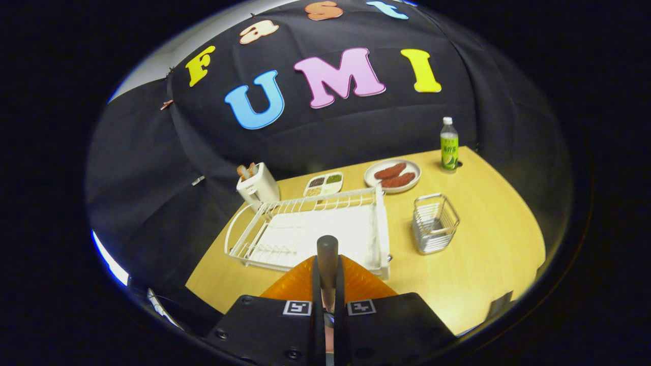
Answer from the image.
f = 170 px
0.79 metres: is the round pale cream plate located at [372, 178] farther than that from the camera?
no
Along the viewing direction, how far away is the small white divided tray located at [323, 184] (m)? Leave out the unit.
0.66
Estimate depth: the dark grey spoon handle located at [327, 254]. Measure in m. Leave out the unit.
0.10
How far is the dark grey spoon handle located at [327, 254] away from the white toaster located at [258, 186] (m)? Leave out the unit.
0.54
